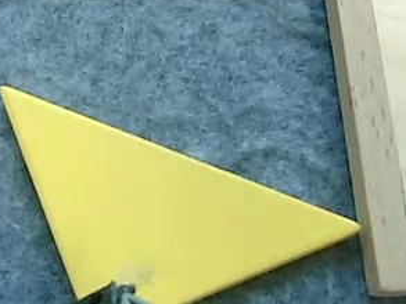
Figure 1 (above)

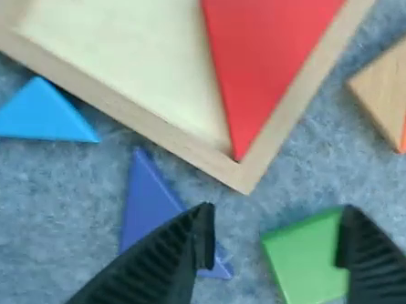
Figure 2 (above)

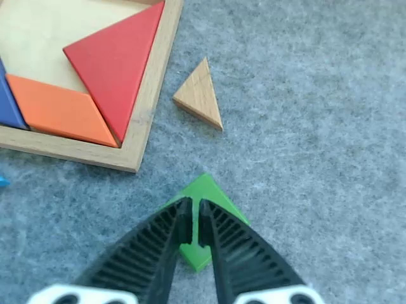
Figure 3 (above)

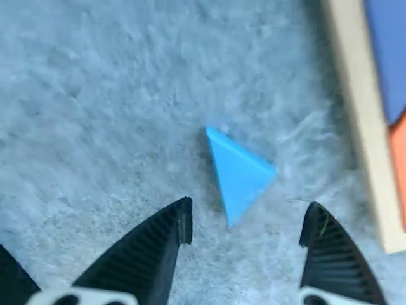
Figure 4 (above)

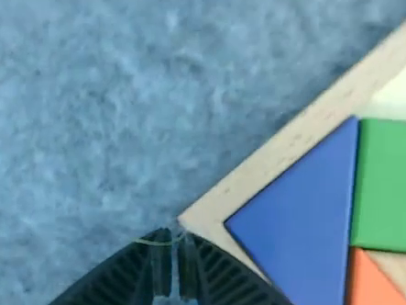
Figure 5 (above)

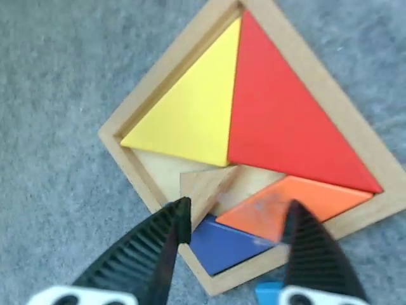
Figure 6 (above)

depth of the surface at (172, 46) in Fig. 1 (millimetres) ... 170
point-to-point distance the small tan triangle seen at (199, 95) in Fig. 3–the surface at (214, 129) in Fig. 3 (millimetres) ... 21
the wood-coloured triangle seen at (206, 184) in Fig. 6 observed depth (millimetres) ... 154
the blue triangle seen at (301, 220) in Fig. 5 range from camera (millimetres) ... 113
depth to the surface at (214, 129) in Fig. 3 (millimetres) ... 164
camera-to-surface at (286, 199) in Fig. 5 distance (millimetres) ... 114
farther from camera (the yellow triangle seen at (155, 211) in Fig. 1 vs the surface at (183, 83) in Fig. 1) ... surface at (183, 83) in Fig. 1
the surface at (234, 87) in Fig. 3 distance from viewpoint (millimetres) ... 172
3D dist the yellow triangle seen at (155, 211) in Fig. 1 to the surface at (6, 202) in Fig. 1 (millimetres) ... 39
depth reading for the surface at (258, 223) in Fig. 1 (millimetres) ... 145
